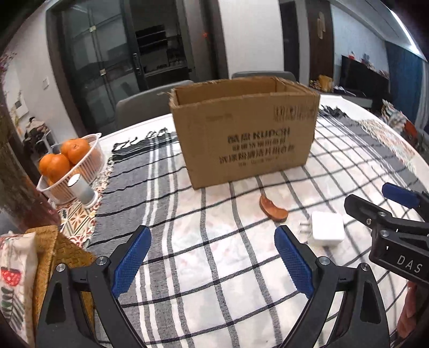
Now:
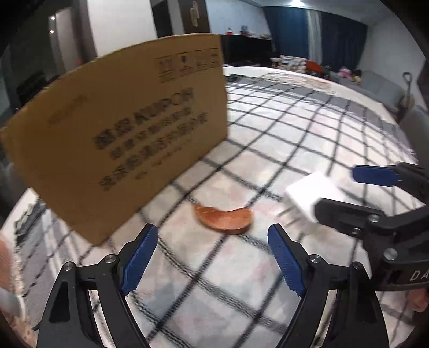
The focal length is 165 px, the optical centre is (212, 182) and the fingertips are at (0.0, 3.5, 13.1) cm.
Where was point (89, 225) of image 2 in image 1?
[198, 175]
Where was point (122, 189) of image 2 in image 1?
[228, 167]
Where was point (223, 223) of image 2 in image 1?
[271, 211]
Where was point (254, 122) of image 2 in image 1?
[327, 162]
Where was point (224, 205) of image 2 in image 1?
[277, 203]
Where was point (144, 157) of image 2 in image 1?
[248, 156]
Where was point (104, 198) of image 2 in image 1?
[217, 166]
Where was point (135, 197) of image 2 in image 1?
[233, 174]
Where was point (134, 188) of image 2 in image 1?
[235, 169]
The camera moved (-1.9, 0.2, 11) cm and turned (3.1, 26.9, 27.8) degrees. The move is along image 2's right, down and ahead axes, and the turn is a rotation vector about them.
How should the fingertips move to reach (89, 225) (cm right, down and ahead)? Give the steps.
Same point in image 1: (198, 175)
Lens distortion: too large to triangulate
Estimated depth ~ 11.8 cm
Right of the camera ~ -11.5 cm
Down from the camera ~ 4.0 cm
Offset = (right, down, depth) - fingertips = (-11.5, 4.0, 11.8) - (0.0, 3.5, 13.1) = (-11.5, 0.5, -1.3) cm
Would the fingertips close on that exact spot? no
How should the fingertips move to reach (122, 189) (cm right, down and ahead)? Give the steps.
Same point in image 1: (228, 167)
Lens distortion: too large to triangulate
Estimated depth ~ 13.7 cm
Right of the camera ~ -8.4 cm
Down from the camera ~ 0.7 cm
Offset = (right, down, depth) - fingertips = (-8.4, 0.7, 13.7) - (0.0, 3.5, 13.1) = (-8.4, -2.8, 0.6) cm
Would the fingertips close on that exact spot? no
